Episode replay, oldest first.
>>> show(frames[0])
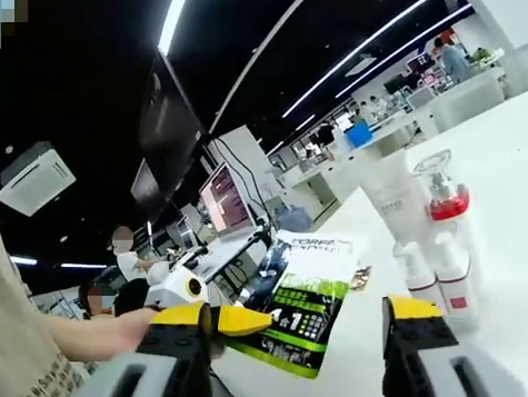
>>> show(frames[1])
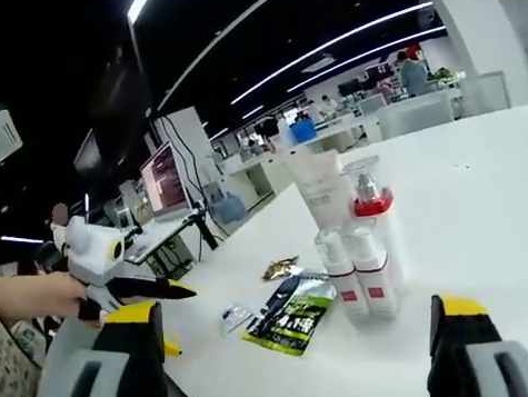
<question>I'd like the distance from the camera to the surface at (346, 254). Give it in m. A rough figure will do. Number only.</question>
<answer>0.2</answer>
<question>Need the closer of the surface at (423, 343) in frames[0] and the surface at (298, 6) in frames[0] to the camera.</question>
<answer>surface at (423, 343) in frames[0]</answer>
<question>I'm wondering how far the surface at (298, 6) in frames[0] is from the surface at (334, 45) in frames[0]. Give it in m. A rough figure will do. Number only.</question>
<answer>1.6</answer>
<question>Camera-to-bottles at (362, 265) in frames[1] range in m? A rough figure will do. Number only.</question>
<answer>0.2</answer>
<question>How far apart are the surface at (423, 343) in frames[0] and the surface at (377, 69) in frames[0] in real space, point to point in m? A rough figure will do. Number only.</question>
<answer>6.0</answer>
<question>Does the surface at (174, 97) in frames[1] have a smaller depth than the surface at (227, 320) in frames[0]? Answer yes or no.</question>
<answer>no</answer>
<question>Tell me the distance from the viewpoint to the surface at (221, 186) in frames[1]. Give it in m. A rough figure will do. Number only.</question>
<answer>3.9</answer>
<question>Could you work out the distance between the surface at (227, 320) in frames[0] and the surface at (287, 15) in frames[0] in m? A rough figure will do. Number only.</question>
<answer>3.1</answer>
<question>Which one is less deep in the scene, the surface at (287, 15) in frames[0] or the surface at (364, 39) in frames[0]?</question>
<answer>surface at (287, 15) in frames[0]</answer>
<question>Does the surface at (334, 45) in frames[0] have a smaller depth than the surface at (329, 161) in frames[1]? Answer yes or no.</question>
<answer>no</answer>
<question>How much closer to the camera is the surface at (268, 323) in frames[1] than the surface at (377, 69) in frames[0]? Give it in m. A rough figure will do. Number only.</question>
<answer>4.2</answer>
